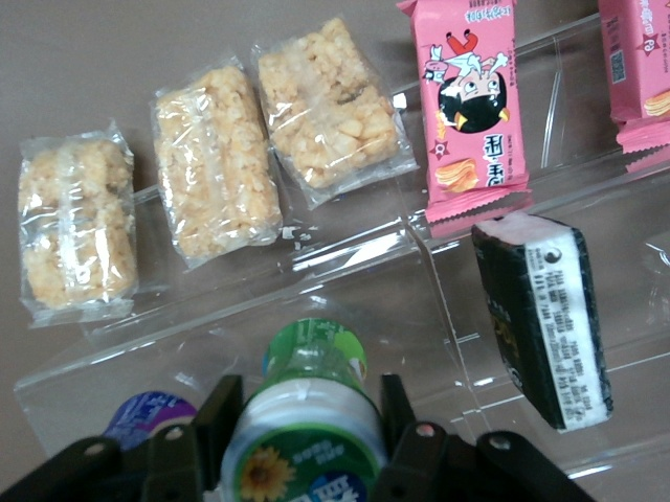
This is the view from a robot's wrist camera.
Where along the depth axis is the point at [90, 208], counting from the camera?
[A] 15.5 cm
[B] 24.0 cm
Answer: B
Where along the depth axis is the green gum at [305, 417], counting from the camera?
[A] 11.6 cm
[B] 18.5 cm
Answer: A
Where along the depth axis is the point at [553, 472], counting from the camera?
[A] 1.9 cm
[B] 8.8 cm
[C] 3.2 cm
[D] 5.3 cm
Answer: B
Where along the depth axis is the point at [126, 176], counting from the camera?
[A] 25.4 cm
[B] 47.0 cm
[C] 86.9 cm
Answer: A
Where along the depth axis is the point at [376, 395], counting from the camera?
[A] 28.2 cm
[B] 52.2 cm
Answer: A
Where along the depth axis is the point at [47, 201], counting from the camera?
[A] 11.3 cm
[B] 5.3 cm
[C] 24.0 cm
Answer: C
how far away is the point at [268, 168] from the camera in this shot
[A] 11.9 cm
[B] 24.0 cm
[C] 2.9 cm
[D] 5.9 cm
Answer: B
